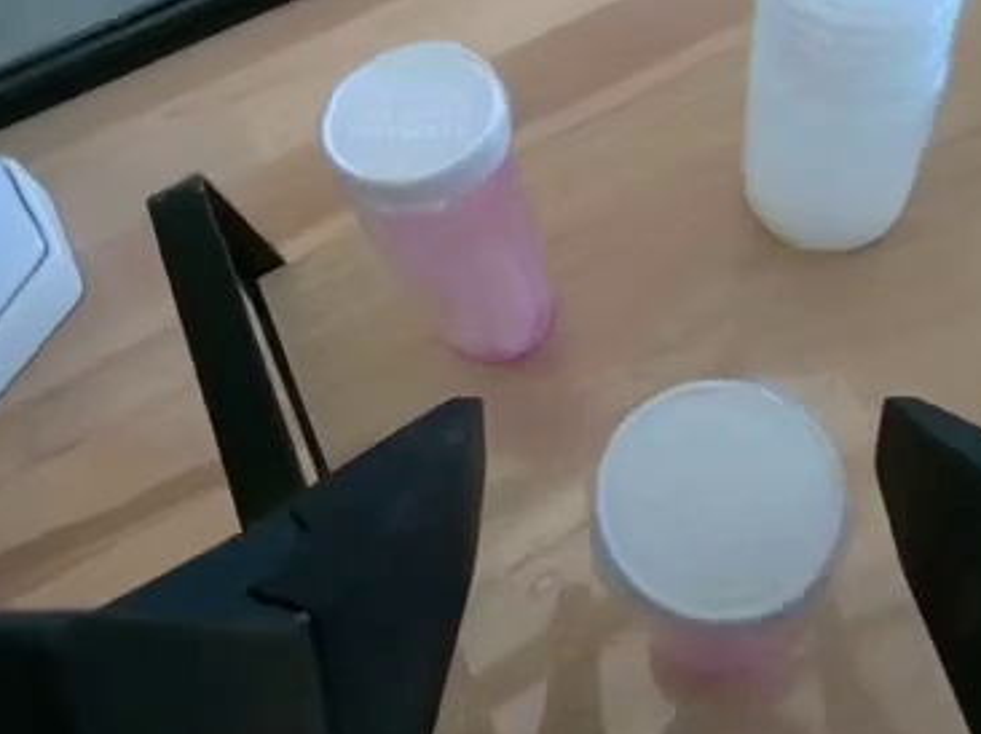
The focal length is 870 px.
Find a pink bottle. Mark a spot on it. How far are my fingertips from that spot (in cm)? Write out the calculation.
Where the fingertips would meet: at (678, 446), depth ≈ 11.0 cm
Pink bottle: at (419, 113), depth ≈ 12.3 cm
Ahead = object depth − fingertip depth = 12.3 − 11.0 = 1.3 cm
Right of the fingertips ≈ -3.5 cm
Down from the fingertips ≈ -4.5 cm
Straight-line distance = √(ahead² + right² + down²) = √(1.3² + (-3.5)² + (-4.5)²) = 5.8 cm
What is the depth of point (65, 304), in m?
0.358
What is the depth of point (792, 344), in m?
0.165
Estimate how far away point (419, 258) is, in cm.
13.5
